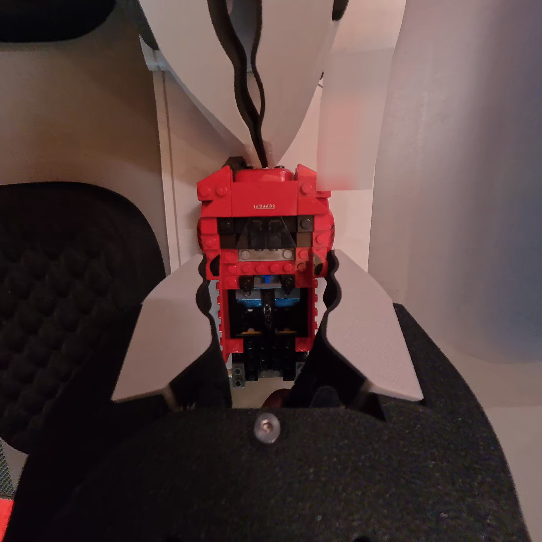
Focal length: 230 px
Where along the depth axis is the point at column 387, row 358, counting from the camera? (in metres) About 0.068 metres.
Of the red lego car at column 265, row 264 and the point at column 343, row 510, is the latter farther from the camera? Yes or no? no
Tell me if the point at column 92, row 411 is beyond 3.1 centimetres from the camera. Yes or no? yes
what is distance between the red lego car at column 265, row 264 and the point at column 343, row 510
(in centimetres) About 10.3 centimetres apart.
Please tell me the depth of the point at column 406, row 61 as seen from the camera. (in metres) The camera is 0.125 metres from the point at column 406, row 61.
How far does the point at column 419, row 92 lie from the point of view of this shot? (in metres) Roughly 0.128 metres.
